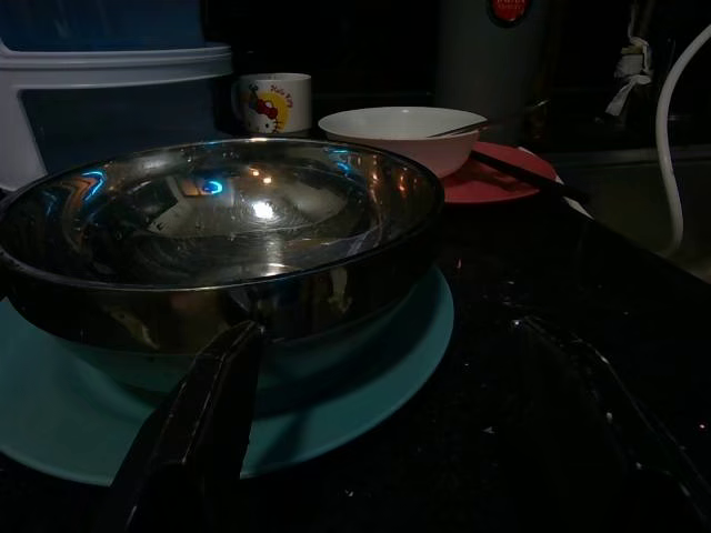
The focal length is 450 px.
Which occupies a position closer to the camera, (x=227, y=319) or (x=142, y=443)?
(x=142, y=443)

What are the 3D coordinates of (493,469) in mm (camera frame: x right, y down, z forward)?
(46, 72, 154)

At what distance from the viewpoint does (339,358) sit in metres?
0.155

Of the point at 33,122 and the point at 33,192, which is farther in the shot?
the point at 33,122

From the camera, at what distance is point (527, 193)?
35.5 centimetres

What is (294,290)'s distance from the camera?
0.120 metres

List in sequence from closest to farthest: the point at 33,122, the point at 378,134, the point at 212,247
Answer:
the point at 212,247 → the point at 33,122 → the point at 378,134

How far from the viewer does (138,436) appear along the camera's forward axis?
0.070 metres

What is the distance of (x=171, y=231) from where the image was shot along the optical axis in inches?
8.55

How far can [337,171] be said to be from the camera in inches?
9.13

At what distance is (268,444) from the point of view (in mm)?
145

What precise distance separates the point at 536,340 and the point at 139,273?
0.170 metres

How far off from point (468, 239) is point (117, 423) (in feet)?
0.775

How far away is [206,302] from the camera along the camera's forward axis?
0.374 ft

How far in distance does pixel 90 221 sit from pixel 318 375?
0.121 metres

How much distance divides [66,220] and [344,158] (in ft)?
0.421

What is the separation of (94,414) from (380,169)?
0.521 feet

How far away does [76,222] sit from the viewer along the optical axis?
0.599 feet

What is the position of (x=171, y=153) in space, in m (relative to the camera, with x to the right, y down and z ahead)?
(-0.096, -0.055, 0.225)

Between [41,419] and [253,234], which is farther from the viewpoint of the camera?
[253,234]

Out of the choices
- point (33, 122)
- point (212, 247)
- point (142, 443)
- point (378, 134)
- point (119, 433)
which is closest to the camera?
point (142, 443)

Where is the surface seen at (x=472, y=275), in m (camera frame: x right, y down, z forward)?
(0.066, 0.008, 0.268)

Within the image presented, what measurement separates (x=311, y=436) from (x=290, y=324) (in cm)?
4.6
